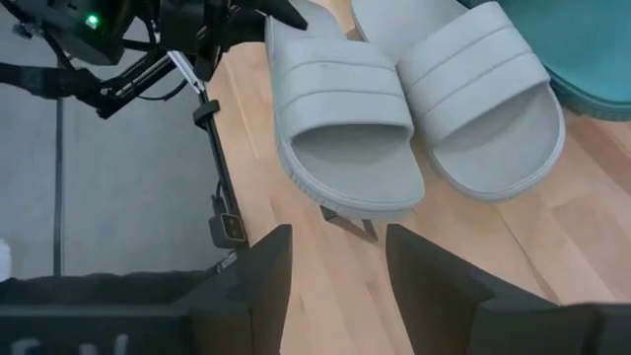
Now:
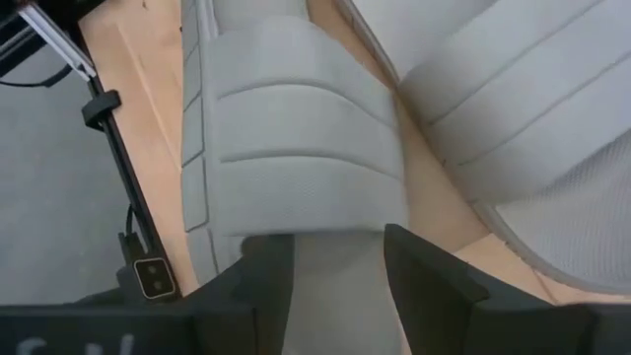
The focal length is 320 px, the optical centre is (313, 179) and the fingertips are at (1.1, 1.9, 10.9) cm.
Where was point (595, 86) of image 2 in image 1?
[487, 76]
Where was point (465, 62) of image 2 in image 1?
[417, 64]
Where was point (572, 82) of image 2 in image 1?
[471, 75]
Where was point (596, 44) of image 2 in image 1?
[490, 54]
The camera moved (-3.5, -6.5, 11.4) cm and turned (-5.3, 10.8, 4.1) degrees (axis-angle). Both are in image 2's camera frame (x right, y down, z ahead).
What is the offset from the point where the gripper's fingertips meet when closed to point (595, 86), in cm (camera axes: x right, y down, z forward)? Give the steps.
Same point in image 1: (487, 76)
Lens distortion: small
Corrected for the turn = (487, 76) rotated by (5.3, -10.8, -4.1) degrees = (412, 42)
Parallax in x = 412 - 595 = -183 px
Pixels from centre = 412 - 313 = 99 px
Depth = (focal length * move right - pixels from centre * move ahead) / parallax = (320 * (-3.5) - 99 * 11.4) / (-183) = (-1120 - 1128.6) / (-183) = -2248.6 / (-183) = 12.3 cm
Right of the camera ≈ 11.0 cm
Down from the camera ≈ -3.6 cm
Offset = (right, down, depth) - fingertips = (11.0, -3.6, 12.3) - (1.1, 1.9, 10.9) = (9.9, -5.5, 1.4) cm
Is that point where the fingertips would close? no
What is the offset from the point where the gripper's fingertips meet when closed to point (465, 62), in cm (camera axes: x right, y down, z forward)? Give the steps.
Same point in image 1: (417, 64)
Lens distortion: small
Corrected for the turn = (417, 64) rotated by (5.3, -10.8, -4.1) degrees = (347, 30)
Parallax in x = 347 - 465 = -118 px
Pixels from centre = 347 - 313 = 34 px
Depth = (focal length * move right - pixels from centre * move ahead) / parallax = (320 * (-3.5) - 34 * 11.4) / (-118) = (-1120 - 387.6) / (-118) = -1507.6 / (-118) = 12.8 cm
Right of the camera = (x - centre x) * depth / focal length = (465 - 313) * 12.8 / 320 = 6.1 cm
Down from the camera = (y - centre y) * depth / focal length = (62 - 179) * 12.8 / 320 = -4.7 cm
Offset = (right, down, depth) - fingertips = (6.1, -4.7, 12.8) - (1.1, 1.9, 10.9) = (5.0, -6.6, 1.9) cm
Is that point where the fingertips would close? no
